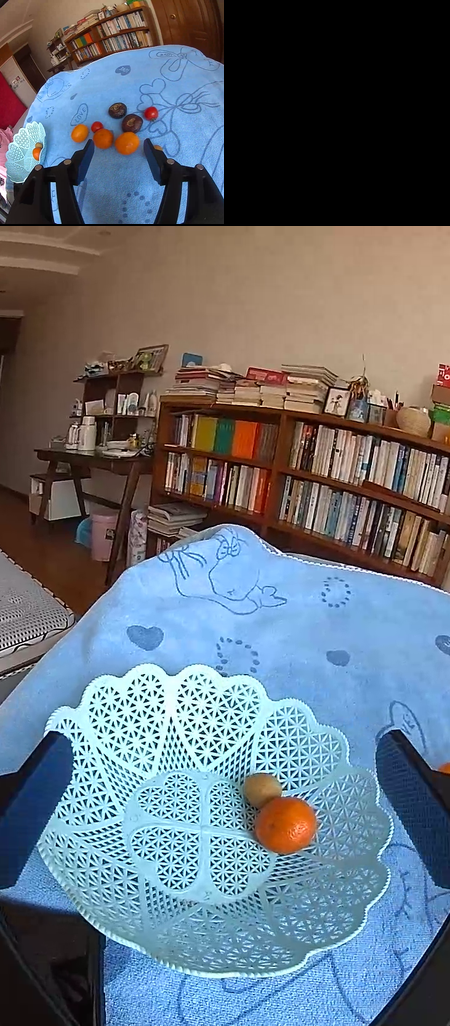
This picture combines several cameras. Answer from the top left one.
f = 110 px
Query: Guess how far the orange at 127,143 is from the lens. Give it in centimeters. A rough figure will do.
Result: 16 cm
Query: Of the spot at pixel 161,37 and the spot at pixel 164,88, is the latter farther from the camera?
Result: nope
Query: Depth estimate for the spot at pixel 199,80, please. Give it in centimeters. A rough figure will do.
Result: 21 cm
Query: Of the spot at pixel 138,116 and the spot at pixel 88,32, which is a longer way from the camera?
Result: the spot at pixel 88,32
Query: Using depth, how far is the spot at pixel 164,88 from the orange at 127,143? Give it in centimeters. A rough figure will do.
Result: 18 cm
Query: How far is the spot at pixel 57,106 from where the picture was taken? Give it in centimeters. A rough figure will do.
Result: 39 cm
